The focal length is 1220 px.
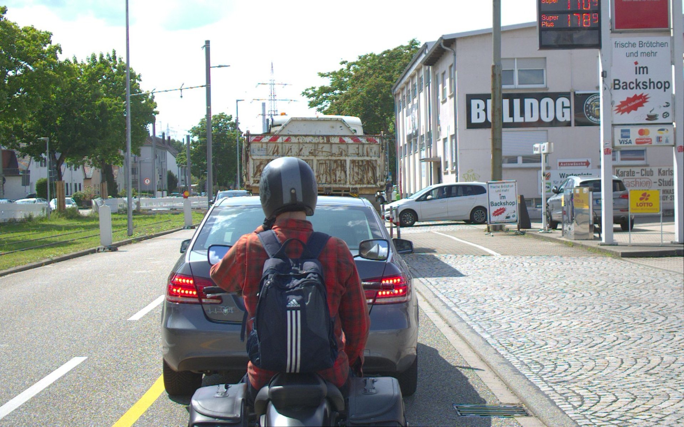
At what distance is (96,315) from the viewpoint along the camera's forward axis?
48.3 ft

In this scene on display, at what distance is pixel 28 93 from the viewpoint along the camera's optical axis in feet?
195

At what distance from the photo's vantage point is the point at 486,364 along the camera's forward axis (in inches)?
425

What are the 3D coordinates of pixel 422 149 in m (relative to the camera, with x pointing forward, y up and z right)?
(76.63, 3.69, 5.22)

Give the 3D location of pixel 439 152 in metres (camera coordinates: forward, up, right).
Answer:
(63.55, 2.94, 5.21)

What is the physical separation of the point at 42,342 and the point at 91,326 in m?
1.36

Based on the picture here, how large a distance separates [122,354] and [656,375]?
4.80 meters

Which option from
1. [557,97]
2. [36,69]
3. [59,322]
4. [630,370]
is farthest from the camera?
[36,69]

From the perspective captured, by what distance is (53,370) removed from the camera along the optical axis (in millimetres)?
10322

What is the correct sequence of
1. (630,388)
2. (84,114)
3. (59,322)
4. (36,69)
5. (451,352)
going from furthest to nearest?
(84,114), (36,69), (59,322), (451,352), (630,388)

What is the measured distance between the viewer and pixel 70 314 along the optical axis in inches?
588

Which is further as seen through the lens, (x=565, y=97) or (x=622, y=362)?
(x=565, y=97)

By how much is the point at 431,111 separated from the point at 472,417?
60.1 metres

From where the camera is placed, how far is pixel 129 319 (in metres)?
14.2

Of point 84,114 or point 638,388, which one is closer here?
point 638,388

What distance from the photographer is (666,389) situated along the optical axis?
8.95 m

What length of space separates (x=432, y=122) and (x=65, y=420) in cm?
6024

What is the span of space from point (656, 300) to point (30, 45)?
47607 mm

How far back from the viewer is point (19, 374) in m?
10.1

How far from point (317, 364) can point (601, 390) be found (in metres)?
4.95

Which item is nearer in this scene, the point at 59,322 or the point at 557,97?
the point at 59,322

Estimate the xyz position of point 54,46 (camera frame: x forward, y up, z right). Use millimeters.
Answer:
(59324, 7858, -13846)

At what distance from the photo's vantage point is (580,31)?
25.4m
